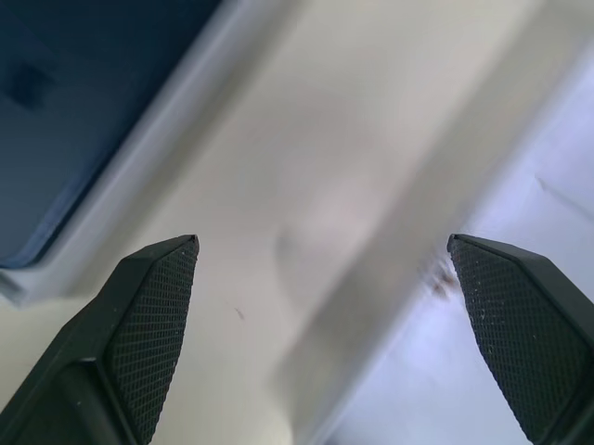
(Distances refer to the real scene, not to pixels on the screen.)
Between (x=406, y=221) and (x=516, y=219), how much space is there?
3.9 cm

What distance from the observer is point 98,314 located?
62 millimetres

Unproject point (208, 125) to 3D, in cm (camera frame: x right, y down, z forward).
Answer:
(-3.4, -3.9, 14.9)

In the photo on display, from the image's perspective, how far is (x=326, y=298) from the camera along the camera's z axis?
14.3 cm

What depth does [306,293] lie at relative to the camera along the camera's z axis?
14.4 centimetres

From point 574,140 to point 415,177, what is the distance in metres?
0.059

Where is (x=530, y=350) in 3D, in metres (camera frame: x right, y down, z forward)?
(0.046, 0.025, 0.070)

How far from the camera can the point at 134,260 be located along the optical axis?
0.075 meters

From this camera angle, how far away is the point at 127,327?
0.203 ft

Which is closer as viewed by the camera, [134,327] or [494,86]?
[134,327]

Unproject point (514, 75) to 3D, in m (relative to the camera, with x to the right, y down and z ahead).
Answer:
(0.089, -0.059, 0.145)

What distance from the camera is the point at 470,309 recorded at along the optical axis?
0.305 ft

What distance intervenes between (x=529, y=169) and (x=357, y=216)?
0.218 ft

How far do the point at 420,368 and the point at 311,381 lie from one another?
4.1cm

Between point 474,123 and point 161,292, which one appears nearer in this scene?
point 161,292

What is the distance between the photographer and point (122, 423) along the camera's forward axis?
60 mm

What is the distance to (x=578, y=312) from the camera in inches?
2.47

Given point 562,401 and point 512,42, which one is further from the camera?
point 512,42

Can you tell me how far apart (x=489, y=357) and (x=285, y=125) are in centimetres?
10.9

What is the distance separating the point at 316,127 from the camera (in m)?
0.150

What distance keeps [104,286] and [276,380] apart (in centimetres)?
9.3
